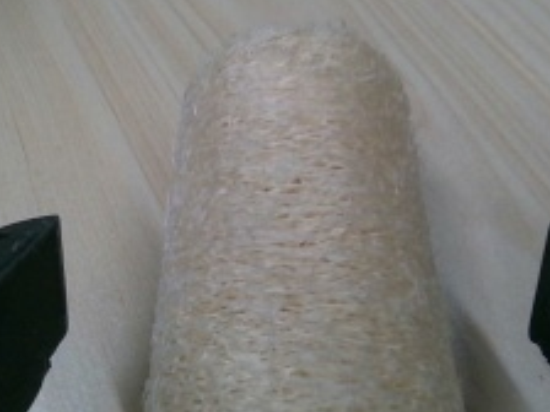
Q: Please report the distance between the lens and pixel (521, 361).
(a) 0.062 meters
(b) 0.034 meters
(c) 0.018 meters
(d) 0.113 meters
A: (d) 0.113 meters
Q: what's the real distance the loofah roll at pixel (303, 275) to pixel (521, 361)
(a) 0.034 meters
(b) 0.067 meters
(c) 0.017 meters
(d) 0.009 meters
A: (b) 0.067 meters
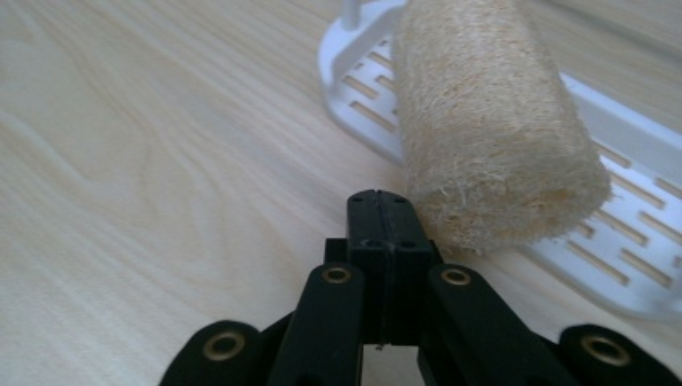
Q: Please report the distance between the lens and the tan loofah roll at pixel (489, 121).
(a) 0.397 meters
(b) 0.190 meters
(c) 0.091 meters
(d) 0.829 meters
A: (c) 0.091 meters
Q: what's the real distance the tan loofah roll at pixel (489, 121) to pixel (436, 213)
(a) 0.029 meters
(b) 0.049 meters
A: (a) 0.029 meters
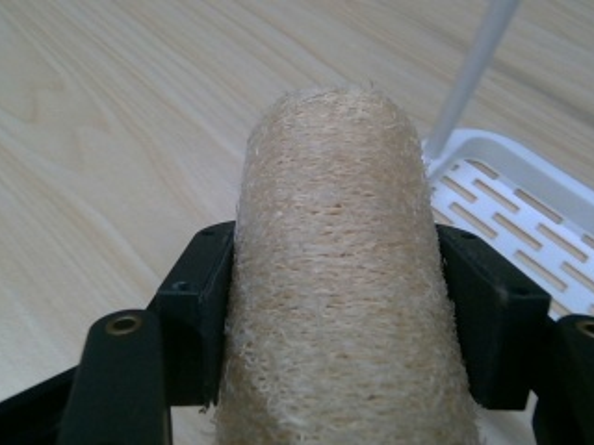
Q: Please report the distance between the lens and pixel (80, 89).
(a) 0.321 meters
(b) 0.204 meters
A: (b) 0.204 meters
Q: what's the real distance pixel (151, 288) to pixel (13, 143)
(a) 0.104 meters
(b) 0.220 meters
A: (a) 0.104 meters
